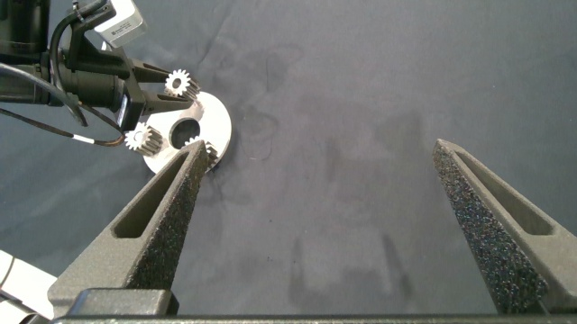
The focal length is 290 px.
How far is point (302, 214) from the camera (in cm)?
36.5
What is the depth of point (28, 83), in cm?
27.2
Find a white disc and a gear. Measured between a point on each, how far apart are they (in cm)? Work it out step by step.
White disc: at (211, 116), depth ≈ 42.4 cm
Gear: at (142, 139), depth ≈ 40.1 cm
Difference in the image plane ≈ 9.5 cm
Depth difference = 42.4 - 40.1 = 2.3 cm
Distance = sqrt(difference in the image plane^2 + depth difference^2) = sqrt(9.5^2 + 2.3^2) = 9.8 cm
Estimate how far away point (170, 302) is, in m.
0.066
